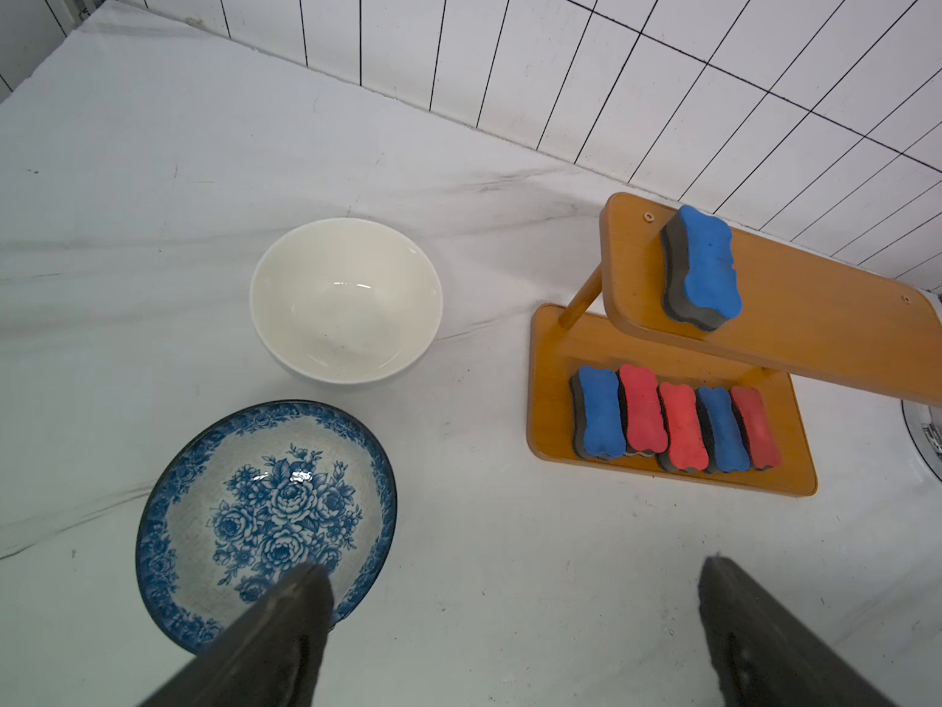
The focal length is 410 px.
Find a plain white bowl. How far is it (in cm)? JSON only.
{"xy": [346, 287], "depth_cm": 32.2}
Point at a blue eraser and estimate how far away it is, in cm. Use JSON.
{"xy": [715, 404], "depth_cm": 36.3}
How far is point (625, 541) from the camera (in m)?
0.32
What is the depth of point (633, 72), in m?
0.43
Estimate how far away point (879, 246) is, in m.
0.59
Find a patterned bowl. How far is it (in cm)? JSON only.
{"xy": [278, 492], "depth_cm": 25.5}
